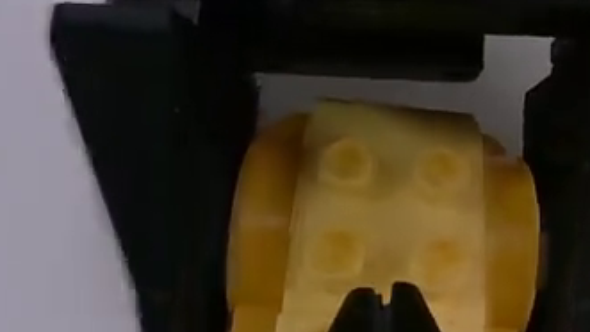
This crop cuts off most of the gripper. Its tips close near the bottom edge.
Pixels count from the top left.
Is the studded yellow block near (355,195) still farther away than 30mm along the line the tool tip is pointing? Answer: No.
